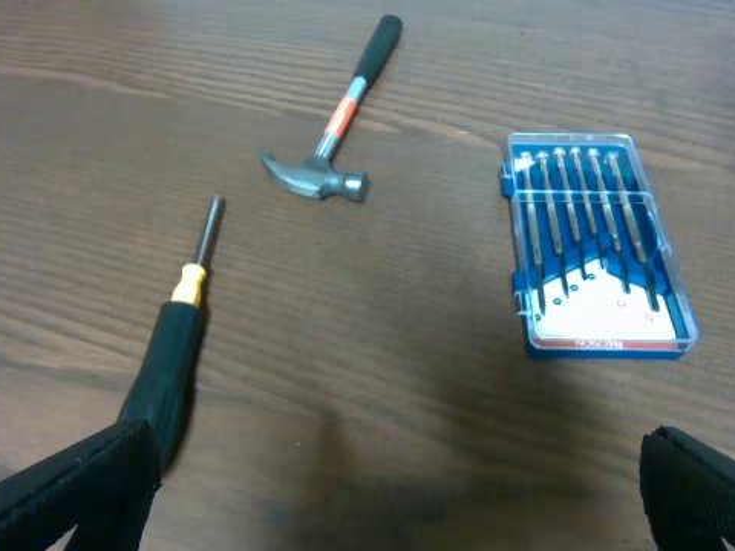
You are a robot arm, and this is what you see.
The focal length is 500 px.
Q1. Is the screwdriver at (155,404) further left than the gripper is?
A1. Yes.

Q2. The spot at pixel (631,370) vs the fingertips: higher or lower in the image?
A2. Higher.

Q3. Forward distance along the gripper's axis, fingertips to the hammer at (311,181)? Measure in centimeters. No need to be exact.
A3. About 19 cm.

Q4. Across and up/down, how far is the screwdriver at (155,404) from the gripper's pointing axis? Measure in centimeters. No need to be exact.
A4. Left by 10 cm / down by 6 cm.

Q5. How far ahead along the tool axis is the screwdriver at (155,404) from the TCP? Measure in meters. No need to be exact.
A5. About 0.08 m.

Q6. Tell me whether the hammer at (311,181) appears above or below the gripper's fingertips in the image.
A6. Above.

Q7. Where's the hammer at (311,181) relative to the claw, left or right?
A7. Left.

